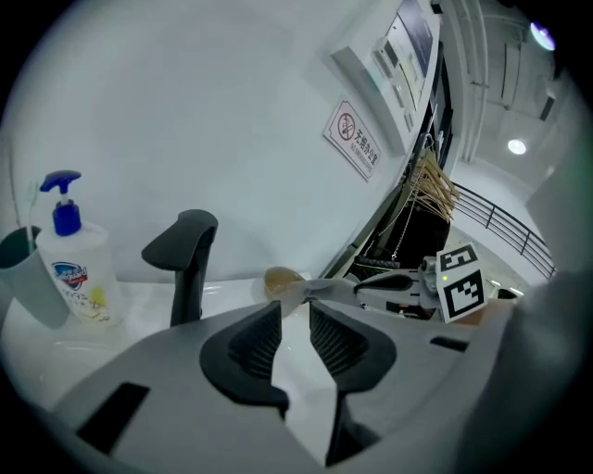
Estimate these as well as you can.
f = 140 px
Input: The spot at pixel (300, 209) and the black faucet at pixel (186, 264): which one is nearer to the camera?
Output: black faucet at pixel (186, 264)
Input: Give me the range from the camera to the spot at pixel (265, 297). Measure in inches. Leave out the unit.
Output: 11.6
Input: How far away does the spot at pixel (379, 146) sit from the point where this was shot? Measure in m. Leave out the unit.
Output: 0.379
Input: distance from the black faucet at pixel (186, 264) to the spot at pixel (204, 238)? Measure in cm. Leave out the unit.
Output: 7.5
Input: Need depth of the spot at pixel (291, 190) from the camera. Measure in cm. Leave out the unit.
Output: 28.9
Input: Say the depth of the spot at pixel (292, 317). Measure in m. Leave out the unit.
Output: 0.307
